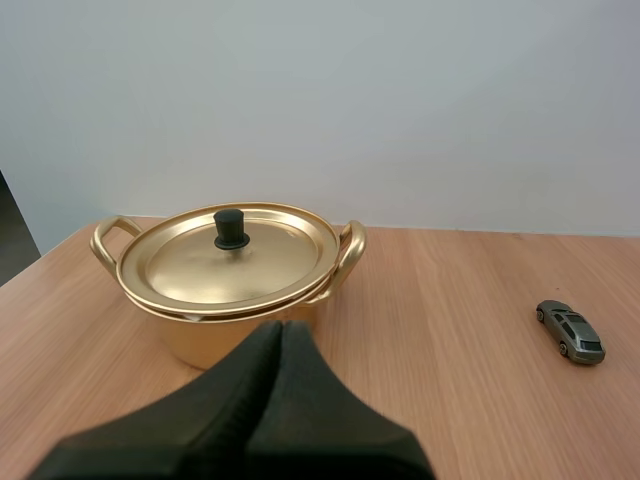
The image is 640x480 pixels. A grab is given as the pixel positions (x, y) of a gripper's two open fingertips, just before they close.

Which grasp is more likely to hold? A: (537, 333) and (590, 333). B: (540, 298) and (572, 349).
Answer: A

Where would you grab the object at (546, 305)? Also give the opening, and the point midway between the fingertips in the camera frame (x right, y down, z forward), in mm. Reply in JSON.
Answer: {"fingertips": [[530, 341], [609, 340]], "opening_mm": 65, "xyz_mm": [197, 83, 313]}

